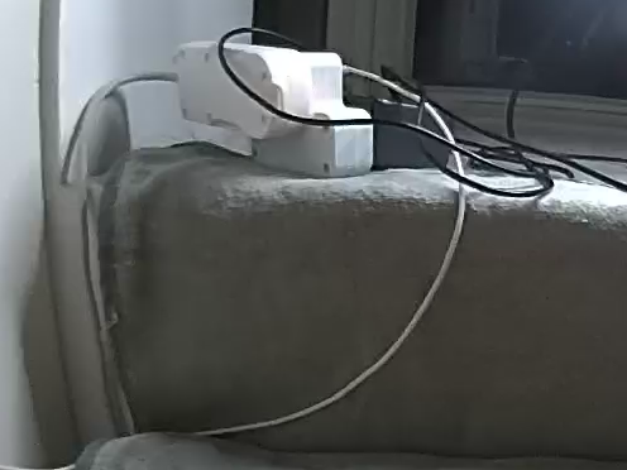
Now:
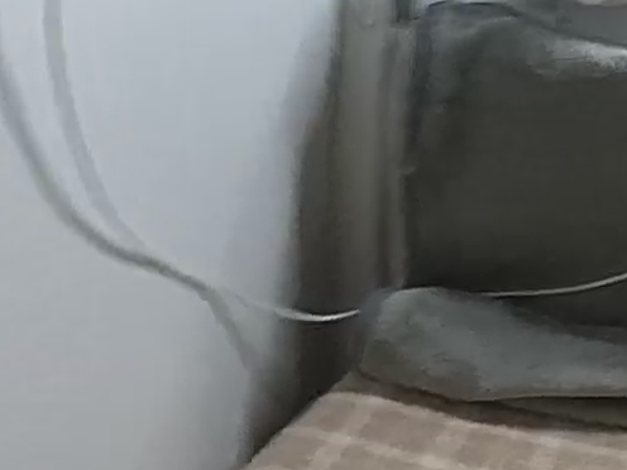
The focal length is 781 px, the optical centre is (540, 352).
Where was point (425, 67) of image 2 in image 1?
[110, 223]
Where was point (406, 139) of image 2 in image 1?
[105, 293]
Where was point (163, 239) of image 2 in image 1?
out of view
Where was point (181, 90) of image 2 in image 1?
out of view
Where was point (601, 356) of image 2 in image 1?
out of view
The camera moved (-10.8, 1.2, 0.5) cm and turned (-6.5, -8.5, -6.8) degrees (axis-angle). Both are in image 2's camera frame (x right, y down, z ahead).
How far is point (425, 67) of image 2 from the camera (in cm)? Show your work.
Same point in image 1: (110, 223)
Lens distortion: too large to triangulate
Depth: about 40.8 cm
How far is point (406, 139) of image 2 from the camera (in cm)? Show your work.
Same point in image 1: (105, 293)
Lens distortion: too large to triangulate
Depth: about 42.7 cm
